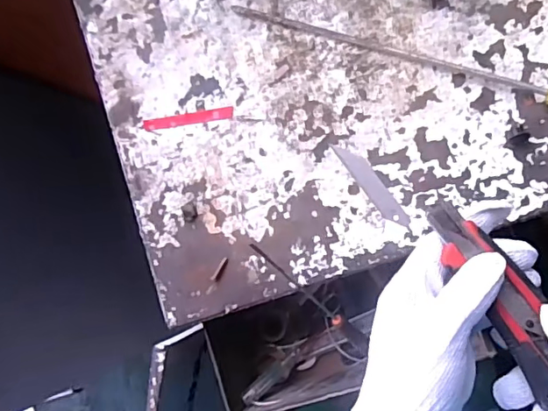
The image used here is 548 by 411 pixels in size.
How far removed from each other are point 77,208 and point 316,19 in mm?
680

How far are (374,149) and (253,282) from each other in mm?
164

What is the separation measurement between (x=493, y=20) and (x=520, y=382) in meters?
0.295

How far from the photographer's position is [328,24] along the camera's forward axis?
0.476 meters

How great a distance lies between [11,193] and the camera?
2.911 ft

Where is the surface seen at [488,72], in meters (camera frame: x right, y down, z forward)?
(0.184, -0.114, 0.435)

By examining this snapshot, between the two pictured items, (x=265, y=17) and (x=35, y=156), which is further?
(x=35, y=156)

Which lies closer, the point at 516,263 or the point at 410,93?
the point at 516,263

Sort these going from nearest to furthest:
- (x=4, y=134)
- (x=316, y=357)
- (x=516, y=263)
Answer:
(x=516, y=263), (x=316, y=357), (x=4, y=134)

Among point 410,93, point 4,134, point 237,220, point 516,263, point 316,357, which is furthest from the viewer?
point 4,134

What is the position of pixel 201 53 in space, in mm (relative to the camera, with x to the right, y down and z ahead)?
(-65, -142, 515)

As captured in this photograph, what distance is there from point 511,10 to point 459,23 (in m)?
0.045

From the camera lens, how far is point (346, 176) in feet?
1.555

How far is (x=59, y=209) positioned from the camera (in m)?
0.981

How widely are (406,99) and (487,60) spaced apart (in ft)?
0.251

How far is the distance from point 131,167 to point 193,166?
64mm

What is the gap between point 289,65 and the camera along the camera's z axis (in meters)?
0.488

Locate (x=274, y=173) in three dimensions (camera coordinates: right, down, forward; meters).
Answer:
(0.002, -0.029, 0.494)

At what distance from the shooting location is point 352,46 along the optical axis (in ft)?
1.542

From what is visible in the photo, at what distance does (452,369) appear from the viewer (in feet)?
0.974

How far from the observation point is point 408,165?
0.457 m

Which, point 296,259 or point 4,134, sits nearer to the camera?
point 296,259

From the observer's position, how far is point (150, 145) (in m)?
0.533
